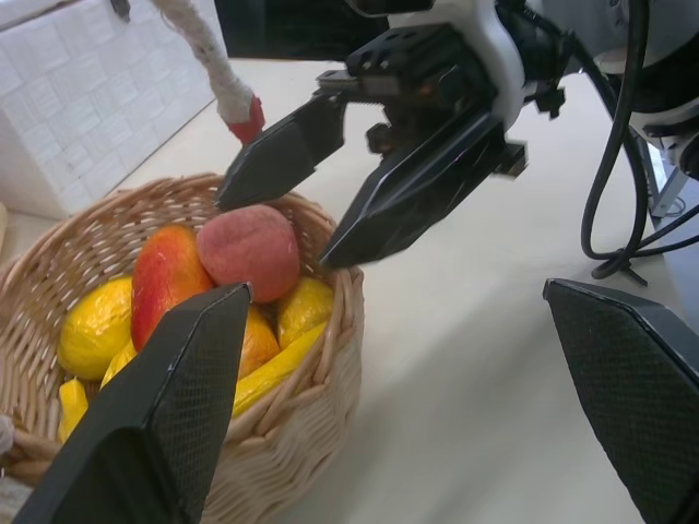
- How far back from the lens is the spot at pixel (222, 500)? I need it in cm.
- about 18.3cm
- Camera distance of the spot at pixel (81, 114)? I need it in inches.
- about 16.2in
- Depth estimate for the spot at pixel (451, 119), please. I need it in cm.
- about 14.6cm
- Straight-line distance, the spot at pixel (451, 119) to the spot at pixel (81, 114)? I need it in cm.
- about 40.9cm
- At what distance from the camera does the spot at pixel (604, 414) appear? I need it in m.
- about 0.079m
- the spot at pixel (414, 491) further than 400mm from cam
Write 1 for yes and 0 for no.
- 0
